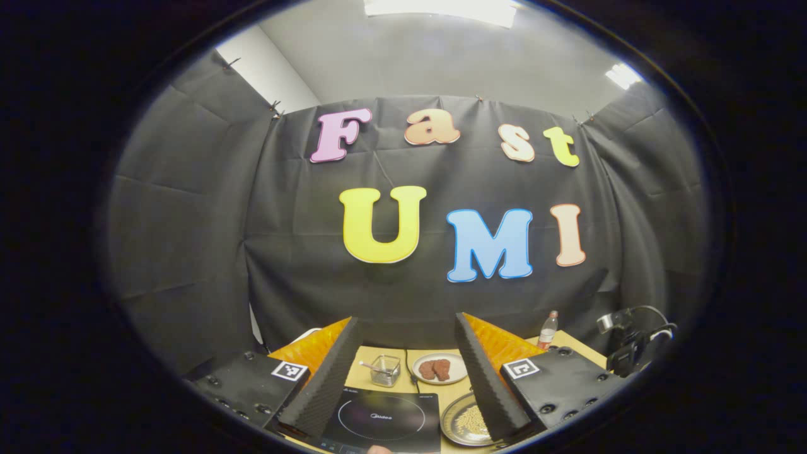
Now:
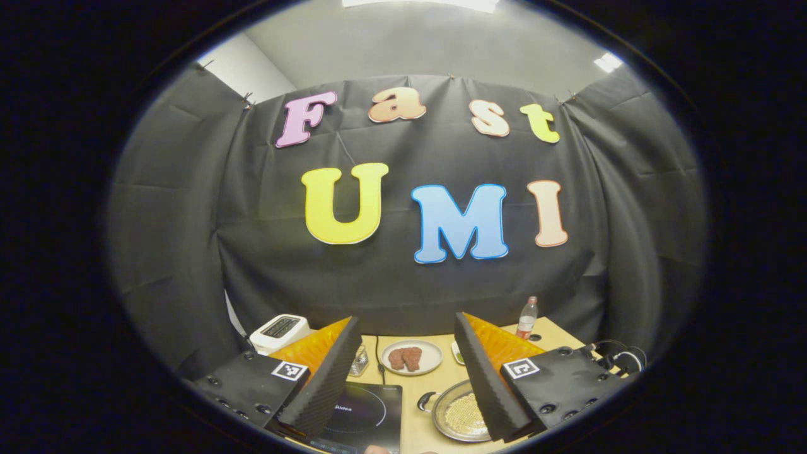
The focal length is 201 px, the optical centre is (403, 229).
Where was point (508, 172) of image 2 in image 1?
[533, 196]
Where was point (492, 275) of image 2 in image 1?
[517, 292]
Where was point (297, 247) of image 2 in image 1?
[332, 263]
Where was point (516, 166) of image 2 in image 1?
[540, 190]
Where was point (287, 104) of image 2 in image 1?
[320, 118]
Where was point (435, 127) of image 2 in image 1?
[468, 151]
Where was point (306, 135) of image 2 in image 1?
[342, 152]
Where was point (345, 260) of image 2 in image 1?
[380, 278]
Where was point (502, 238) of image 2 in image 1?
[527, 259]
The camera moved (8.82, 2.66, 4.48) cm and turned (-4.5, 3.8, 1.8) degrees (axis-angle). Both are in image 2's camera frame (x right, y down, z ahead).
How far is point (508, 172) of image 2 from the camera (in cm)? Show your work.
Match in image 1: (533, 196)
Lens distortion: too large to triangulate
Estimated depth ≈ 71.9 cm
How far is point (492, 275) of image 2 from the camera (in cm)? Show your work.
Match in image 1: (517, 292)
Lens distortion: too large to triangulate
Estimated depth ≈ 72.1 cm
